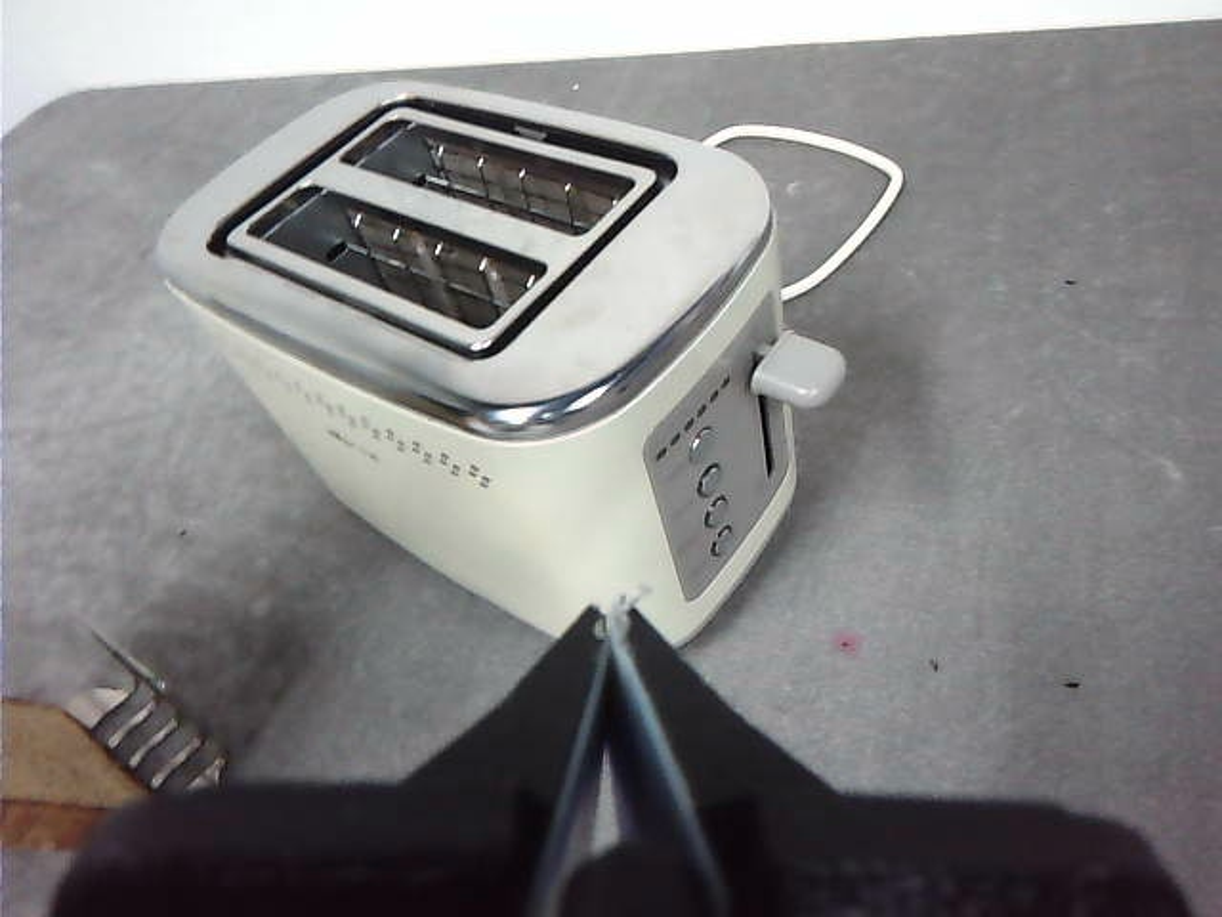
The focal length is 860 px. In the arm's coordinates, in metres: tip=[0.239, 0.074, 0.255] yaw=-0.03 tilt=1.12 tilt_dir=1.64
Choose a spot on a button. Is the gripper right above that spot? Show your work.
Button: pixel (711, 476)
Going straight down, the gripper lands: below the picture
Error right in the picture ≈ 0.008 m
Error up in the picture ≈ 0.143 m
Picture right, in the arm's axes = (cos(yaw), sin(yaw)) = (cos(-0.03), sin(-0.03)) = (1.000, -0.030)
Picture up, in the arm's axes = (-sin(yaw), cos(yaw)) = (0.030, 1.000)
Move = error right × picture right + error up × picture up = 0.008 × (1.000, -0.030) + 0.143 × (0.030, 1.000) = (0.012, 0.143) m
New position = tip + move = (0.239, 0.074) + (0.012, 0.143) = (0.251, 0.217) m
Distance to move = √(0.012² + 0.143²) = 0.144 m
Lined up (within 0.02 m)? 0.144 ≥ 0.02, so no
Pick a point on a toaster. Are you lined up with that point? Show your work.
Toaster: pixel (472, 419)
Going straight down, the gripper lands: below the picture
Error right in the picture ≈ -0.060 m
Error up in the picture ≈ 0.116 m
Picture right, in the arm's axes = (cos(yaw), sin(yaw)) = (cos(-0.03), sin(-0.03)) = (1.000, -0.030)
Picture up, in the arm's axes = (-sin(yaw), cos(yaw)) = (0.030, 1.000)
Move = error right × picture right + error up × picture up = -0.060 × (1.000, -0.030) + 0.116 × (0.030, 1.000) = (-0.057, 0.118) m
New position = tip + move = (0.239, 0.074) + (-0.057, 0.118) = (0.182, 0.192) m
Distance to move = √((-0.057)² + 0.118²) = 0.131 m
Lined up (within 0.02 m)? 0.131 ≥ 0.02, so no
